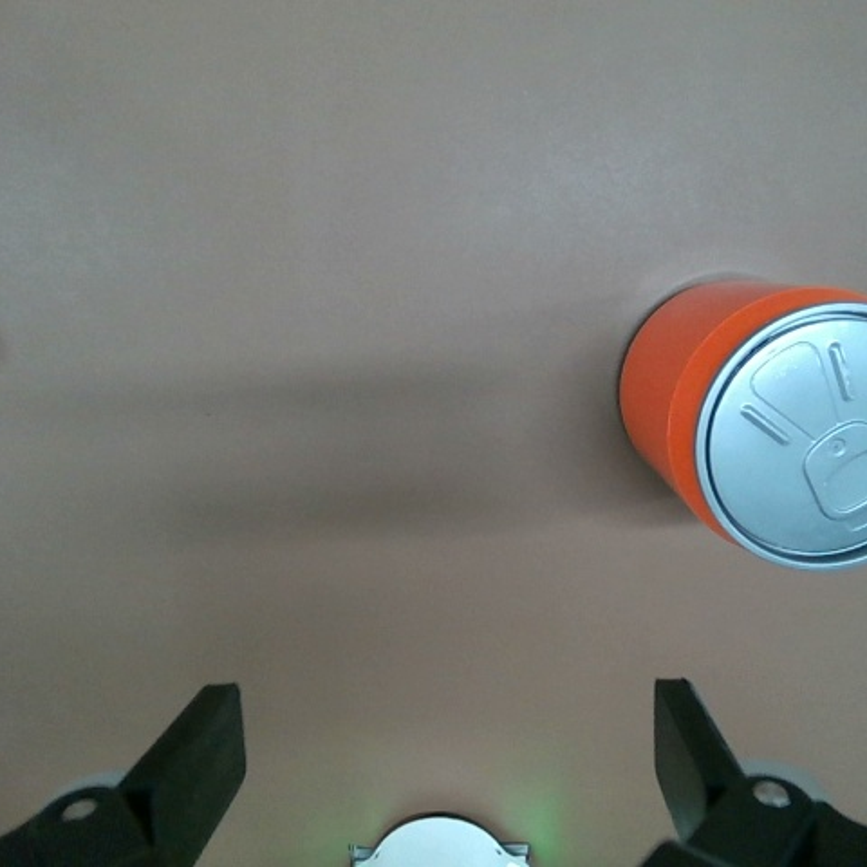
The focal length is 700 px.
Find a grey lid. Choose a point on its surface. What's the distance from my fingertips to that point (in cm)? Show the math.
Where the fingertips would meet: pixel (449, 690), depth ≈ 16.4 cm
Grey lid: pixel (835, 423), depth ≈ 41.6 cm
Ahead = object depth - fingertip depth = 41.6 - 16.4 = 25.2 cm
Right of the fingertips ≈ 21.4 cm
Down from the fingertips ≈ -6.7 cm
Straight-line distance = √(ahead² + right² + down²) = √(25.2² + 21.4² + (-6.7)²) = 33.7 cm
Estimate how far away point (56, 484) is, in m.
0.629
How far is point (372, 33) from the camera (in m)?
0.543
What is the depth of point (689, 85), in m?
0.555
